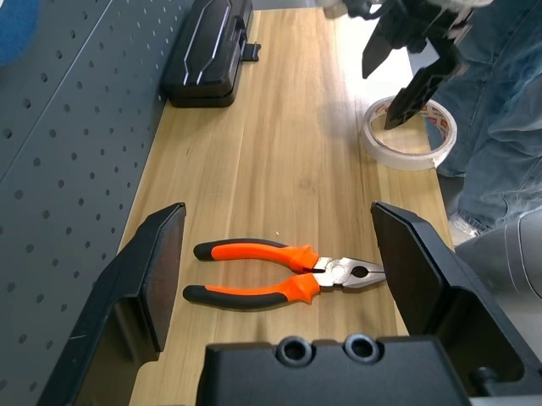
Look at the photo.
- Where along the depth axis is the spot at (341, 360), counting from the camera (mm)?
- 59 millimetres
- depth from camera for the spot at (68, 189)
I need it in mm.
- 231 millimetres
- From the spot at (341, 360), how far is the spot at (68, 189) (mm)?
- 235 millimetres
